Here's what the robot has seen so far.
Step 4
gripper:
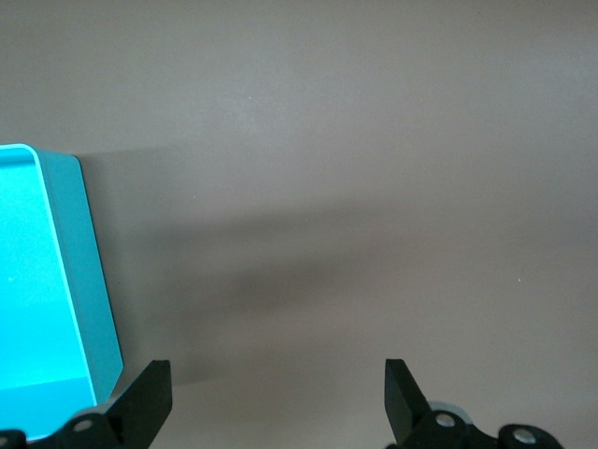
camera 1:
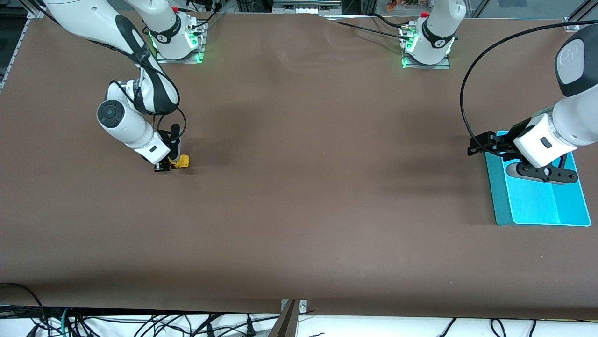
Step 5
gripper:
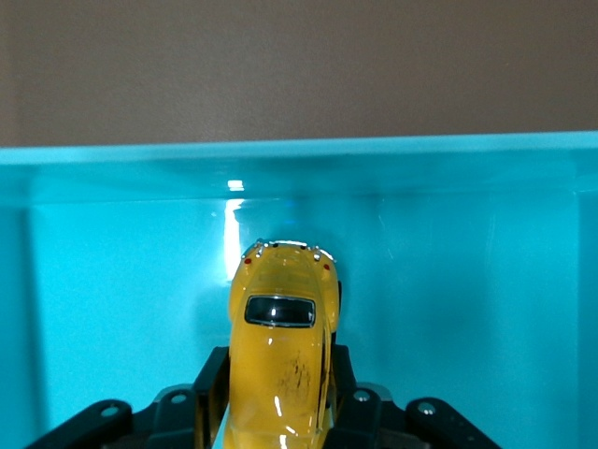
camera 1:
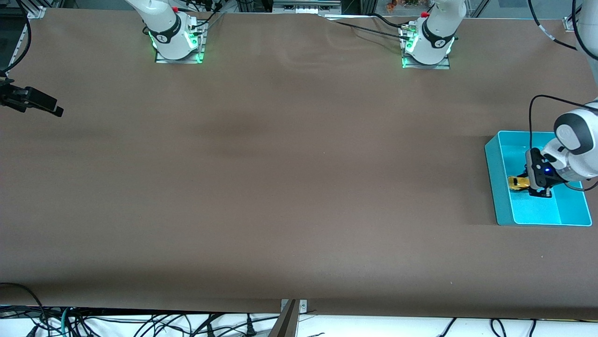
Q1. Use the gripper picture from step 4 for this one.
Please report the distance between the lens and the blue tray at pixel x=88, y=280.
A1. 42.7 centimetres.

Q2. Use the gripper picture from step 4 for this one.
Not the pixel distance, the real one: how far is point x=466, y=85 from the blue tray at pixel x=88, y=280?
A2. 53.0 centimetres.

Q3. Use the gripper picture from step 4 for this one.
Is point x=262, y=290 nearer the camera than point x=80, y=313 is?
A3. No.

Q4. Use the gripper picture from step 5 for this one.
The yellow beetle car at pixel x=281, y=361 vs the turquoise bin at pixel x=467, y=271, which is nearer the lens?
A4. The yellow beetle car.

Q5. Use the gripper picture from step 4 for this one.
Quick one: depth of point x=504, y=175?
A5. 49.9 centimetres.

